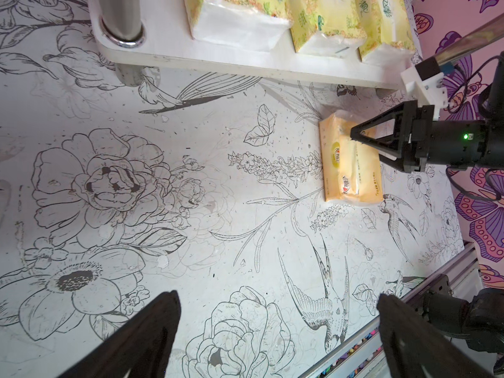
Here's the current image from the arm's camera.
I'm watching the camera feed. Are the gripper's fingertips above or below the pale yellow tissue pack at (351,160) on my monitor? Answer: below
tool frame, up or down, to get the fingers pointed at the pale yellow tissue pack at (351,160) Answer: down
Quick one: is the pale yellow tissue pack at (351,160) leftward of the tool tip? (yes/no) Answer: no
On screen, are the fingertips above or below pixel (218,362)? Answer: above
